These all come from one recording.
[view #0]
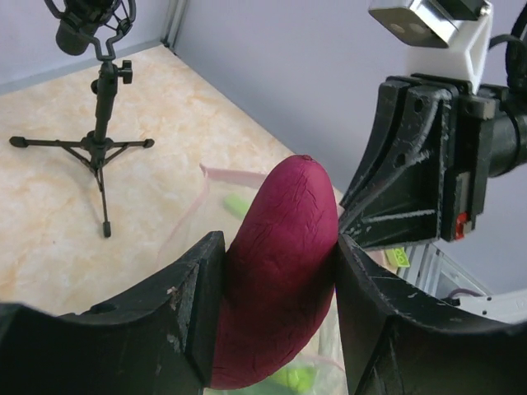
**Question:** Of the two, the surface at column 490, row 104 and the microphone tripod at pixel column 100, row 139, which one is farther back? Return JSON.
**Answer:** {"estimate": "microphone tripod at pixel column 100, row 139"}

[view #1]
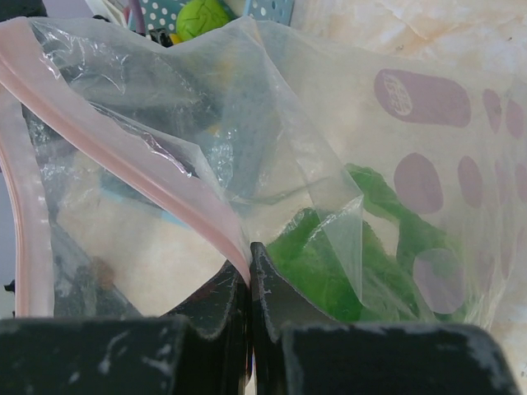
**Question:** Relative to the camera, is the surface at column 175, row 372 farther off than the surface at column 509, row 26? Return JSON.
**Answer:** {"estimate": false}

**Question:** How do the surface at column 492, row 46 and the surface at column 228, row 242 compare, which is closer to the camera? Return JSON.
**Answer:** {"estimate": "surface at column 228, row 242"}

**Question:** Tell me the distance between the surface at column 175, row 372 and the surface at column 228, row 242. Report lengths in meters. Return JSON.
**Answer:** {"estimate_m": 0.085}

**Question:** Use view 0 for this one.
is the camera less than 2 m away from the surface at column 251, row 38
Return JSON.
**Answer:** {"estimate": true}

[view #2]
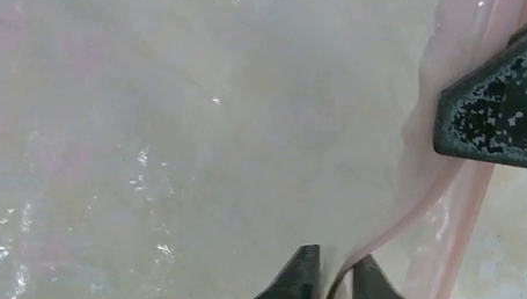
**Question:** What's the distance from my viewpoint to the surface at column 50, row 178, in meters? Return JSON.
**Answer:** {"estimate_m": 0.274}

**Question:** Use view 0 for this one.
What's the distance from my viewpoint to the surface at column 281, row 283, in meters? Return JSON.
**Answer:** {"estimate_m": 0.125}

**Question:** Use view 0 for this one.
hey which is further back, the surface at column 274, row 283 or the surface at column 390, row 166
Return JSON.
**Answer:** {"estimate": "surface at column 390, row 166"}

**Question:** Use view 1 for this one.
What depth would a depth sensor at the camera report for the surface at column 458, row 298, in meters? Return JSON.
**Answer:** {"estimate_m": 0.274}

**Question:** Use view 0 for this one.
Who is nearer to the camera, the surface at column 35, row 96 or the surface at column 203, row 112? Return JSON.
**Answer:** {"estimate": "surface at column 35, row 96"}

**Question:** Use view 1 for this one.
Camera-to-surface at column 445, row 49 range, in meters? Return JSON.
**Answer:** {"estimate_m": 0.314}

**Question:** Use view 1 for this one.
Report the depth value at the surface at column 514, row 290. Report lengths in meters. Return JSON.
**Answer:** {"estimate_m": 0.270}

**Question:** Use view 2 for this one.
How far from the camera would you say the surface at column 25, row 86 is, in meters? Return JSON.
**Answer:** {"estimate_m": 0.283}

